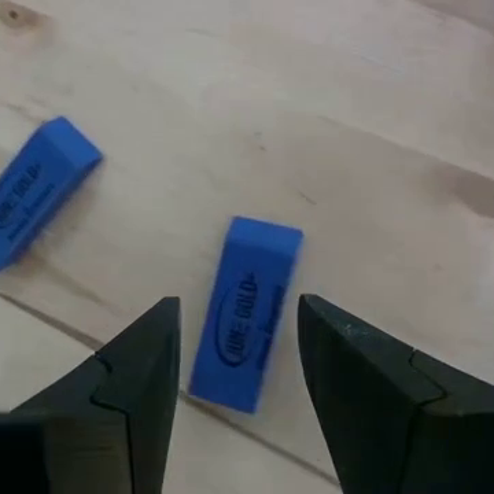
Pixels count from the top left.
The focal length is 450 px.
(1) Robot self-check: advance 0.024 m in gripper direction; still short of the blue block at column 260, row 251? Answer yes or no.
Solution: No
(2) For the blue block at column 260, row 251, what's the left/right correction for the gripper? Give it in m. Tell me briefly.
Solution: Approximately 0.004 m to the right.
